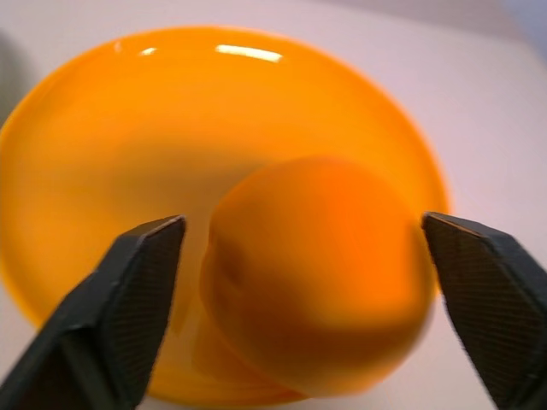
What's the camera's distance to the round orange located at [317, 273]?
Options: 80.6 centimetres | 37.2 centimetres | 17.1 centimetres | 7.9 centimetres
7.9 centimetres
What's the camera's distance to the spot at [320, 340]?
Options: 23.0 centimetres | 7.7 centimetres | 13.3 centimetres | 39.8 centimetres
7.7 centimetres
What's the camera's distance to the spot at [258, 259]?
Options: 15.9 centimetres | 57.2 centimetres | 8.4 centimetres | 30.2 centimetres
8.4 centimetres
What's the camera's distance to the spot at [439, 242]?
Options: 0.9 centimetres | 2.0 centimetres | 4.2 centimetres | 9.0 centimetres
9.0 centimetres
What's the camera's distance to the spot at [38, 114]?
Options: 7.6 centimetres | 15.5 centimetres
15.5 centimetres
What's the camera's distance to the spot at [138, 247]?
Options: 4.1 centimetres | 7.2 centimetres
7.2 centimetres
